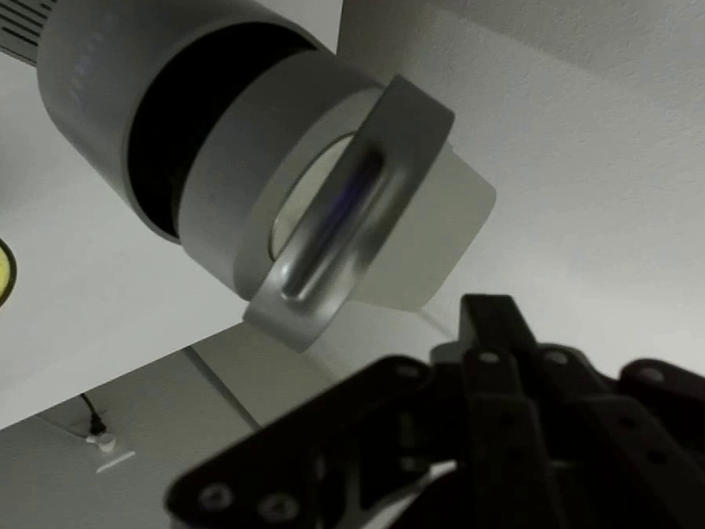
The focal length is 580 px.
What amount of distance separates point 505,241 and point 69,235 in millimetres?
518

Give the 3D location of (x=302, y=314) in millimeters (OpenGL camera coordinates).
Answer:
(-17, -17, -200)

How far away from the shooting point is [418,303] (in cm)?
42.1

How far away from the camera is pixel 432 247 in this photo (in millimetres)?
378

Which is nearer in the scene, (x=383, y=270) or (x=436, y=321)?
(x=383, y=270)

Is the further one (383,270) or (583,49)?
(583,49)

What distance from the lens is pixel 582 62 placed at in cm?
61.8

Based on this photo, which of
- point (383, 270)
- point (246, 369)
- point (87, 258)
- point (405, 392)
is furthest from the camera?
point (246, 369)

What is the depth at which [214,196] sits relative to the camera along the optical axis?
0.217 m

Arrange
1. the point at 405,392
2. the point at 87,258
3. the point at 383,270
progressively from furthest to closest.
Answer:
the point at 87,258 > the point at 383,270 > the point at 405,392

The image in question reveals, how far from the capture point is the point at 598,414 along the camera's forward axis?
9.7cm

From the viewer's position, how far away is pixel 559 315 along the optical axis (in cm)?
74.5

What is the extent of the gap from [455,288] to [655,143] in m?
0.362

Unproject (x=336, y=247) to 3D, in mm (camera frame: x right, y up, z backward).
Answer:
(-5, 6, -194)

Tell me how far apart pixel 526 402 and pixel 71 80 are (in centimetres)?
23.5

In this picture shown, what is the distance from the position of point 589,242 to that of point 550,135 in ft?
0.448

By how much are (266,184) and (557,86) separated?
541 mm

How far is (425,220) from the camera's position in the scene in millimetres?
352

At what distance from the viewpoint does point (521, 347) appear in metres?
0.134

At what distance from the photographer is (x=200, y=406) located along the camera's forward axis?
1161 mm

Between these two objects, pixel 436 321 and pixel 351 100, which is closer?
pixel 351 100

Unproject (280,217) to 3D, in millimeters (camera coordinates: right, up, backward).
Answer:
(-28, 19, -232)

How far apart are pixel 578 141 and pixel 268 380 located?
0.775m
